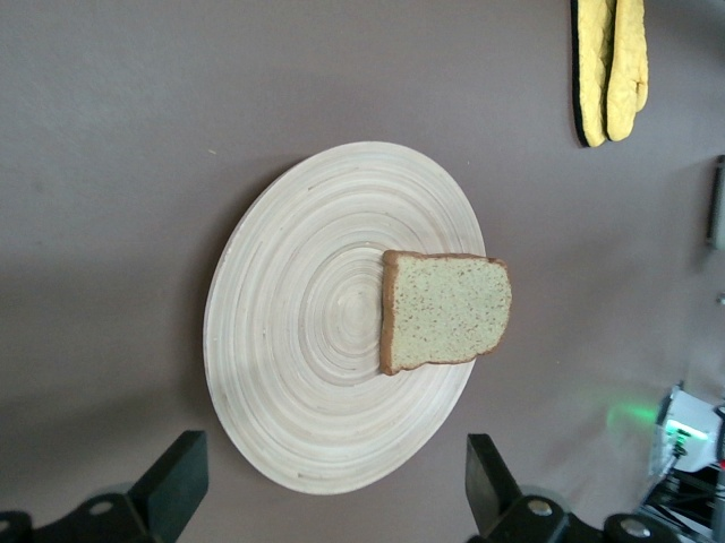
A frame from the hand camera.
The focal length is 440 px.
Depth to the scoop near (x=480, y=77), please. I'd need a view that shows the scoop, and this one doesn't.
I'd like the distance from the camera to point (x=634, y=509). About 107.7 centimetres.
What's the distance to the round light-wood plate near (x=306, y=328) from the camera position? Close to 35.9 centimetres.
